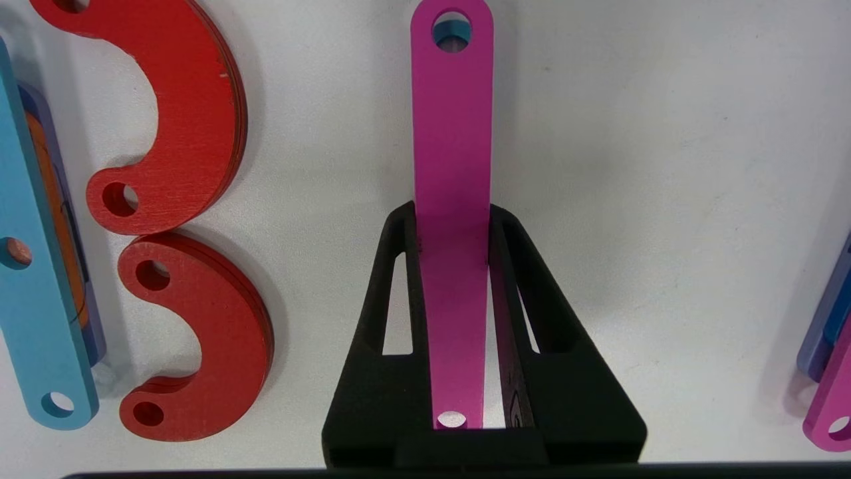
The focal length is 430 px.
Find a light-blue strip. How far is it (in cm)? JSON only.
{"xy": [36, 279], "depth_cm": 11.9}
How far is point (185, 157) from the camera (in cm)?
11.3
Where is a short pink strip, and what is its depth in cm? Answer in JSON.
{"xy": [452, 167], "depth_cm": 10.5}
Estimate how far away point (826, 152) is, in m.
0.12
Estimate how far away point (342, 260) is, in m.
0.13
